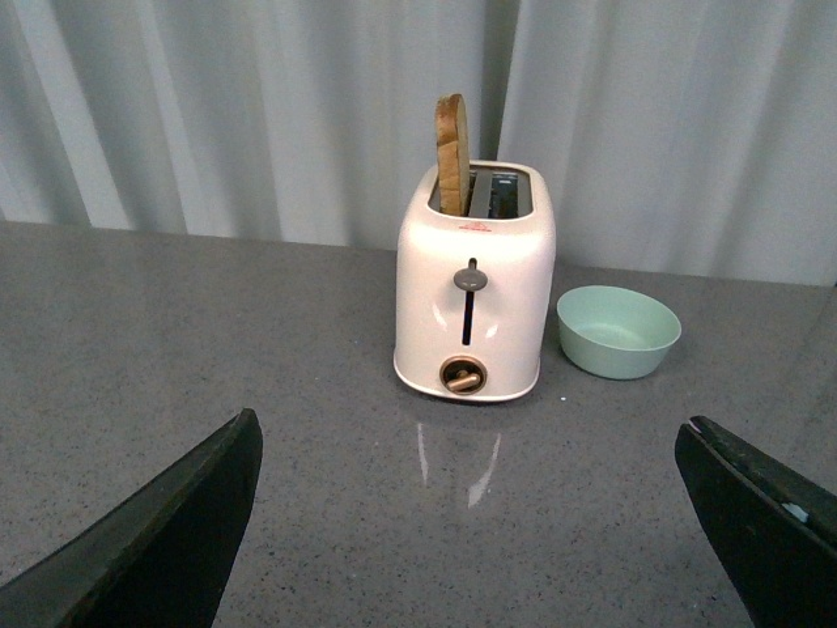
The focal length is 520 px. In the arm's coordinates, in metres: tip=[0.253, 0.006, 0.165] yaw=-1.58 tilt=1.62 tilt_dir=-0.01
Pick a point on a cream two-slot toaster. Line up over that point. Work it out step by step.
Cream two-slot toaster: at (470, 308)
Where the gripper would land: below the picture
Offset right in the picture ≈ 0.033 m
Offset up in the picture ≈ 0.275 m
Picture right, in the arm's axes = (cos(yaw), sin(yaw)) = (cos(-1.58), sin(-1.58)) = (-0.009, -1.000)
Picture up, in the arm's axes = (-sin(yaw), cos(yaw)) = (1.000, -0.009)
Move = offset right × picture right + offset up × picture up = 0.033 × (-0.009, -1.000) + 0.275 × (1.000, -0.009) = (0.275, -0.035) m
Goal = tip + move = (0.253, 0.006) + (0.275, -0.035) = (0.528, -0.029) m
Length of the move = √(0.275² + (-0.035)²) = 0.277 m
Lined up already (within 0.02 m)? 0.277 ≥ 0.02, so no
